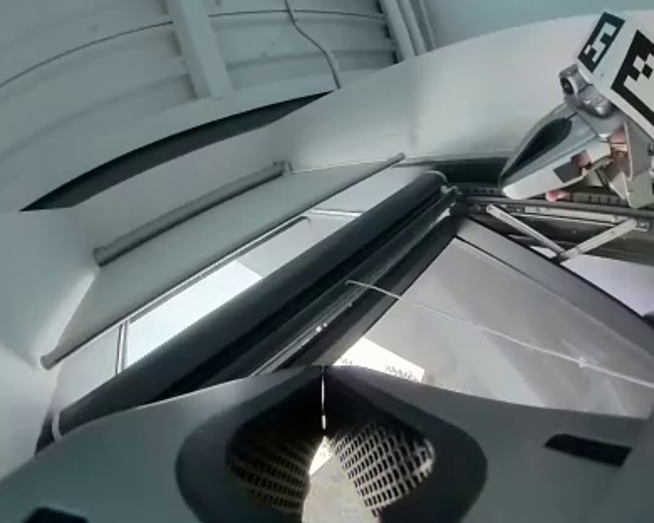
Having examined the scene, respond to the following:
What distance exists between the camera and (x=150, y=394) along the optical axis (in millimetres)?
213

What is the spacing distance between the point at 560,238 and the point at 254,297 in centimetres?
51.3

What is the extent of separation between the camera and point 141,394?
0.21 meters

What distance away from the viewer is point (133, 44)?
0.74 m

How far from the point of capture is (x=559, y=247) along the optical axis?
358 mm

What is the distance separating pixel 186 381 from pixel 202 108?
1003 mm

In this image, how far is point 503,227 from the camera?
1.380 feet

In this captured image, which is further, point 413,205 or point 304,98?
point 304,98

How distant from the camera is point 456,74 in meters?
0.37

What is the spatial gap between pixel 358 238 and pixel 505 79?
0.39m

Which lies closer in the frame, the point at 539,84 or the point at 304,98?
the point at 539,84

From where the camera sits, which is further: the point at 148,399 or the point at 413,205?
the point at 413,205

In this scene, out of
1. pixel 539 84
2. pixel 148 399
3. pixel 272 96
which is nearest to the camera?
pixel 148 399

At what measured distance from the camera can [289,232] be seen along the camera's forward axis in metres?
1.11

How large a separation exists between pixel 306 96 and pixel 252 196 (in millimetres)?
745

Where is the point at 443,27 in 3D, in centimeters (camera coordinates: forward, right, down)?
(129.3, 84.3, -166.5)

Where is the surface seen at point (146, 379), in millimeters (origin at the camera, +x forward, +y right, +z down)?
(218, -182, 123)

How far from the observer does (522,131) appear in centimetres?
35.2

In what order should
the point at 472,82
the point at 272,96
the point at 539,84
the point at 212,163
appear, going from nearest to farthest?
the point at 539,84 < the point at 472,82 < the point at 212,163 < the point at 272,96

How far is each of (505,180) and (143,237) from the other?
2.934ft

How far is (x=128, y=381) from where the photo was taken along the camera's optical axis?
0.696ft

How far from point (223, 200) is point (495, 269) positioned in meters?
0.83

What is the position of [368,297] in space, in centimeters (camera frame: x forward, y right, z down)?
(36.2, 5.9, 5.2)
